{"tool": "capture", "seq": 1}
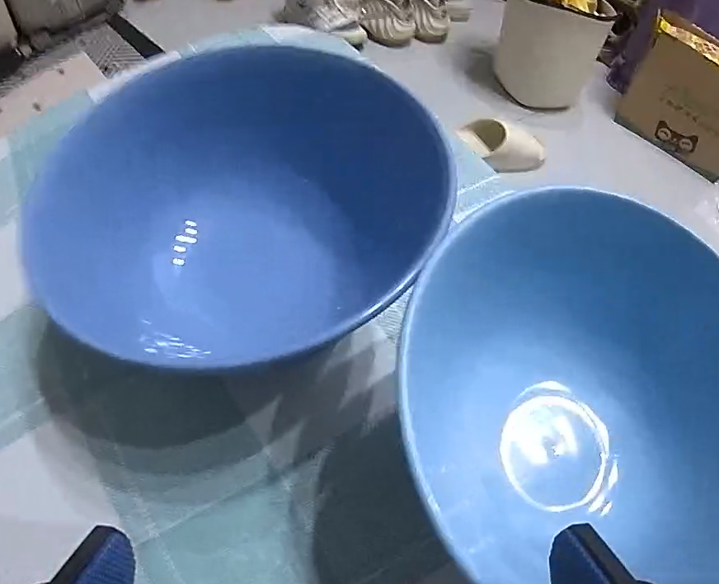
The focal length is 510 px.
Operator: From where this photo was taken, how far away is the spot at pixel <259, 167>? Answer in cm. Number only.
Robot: 25.7
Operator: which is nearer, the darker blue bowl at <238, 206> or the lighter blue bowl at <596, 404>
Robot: lighter blue bowl
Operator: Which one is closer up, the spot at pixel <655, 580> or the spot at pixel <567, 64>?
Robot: spot at pixel <655, 580>
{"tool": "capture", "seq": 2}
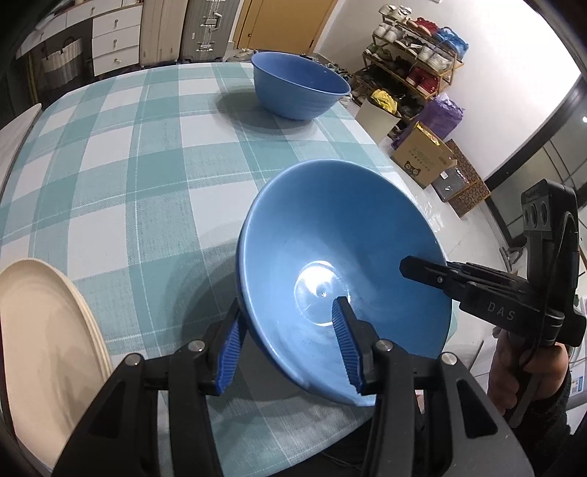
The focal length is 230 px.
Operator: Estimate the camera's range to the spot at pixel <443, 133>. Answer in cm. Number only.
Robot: 115.1
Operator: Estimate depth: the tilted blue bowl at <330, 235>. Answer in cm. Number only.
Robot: 18.9
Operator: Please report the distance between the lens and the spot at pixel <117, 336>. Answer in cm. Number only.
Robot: 13.9
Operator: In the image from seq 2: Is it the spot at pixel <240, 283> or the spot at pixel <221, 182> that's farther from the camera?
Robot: spot at pixel <221, 182>
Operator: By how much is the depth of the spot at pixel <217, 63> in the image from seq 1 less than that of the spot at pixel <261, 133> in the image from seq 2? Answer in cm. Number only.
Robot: 7.6
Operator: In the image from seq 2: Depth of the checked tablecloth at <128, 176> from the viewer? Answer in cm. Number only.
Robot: 20.5
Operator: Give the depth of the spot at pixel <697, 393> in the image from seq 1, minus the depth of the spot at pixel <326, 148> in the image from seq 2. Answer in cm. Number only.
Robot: -14.7
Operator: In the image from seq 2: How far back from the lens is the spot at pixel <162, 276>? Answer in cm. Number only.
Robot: 17.9
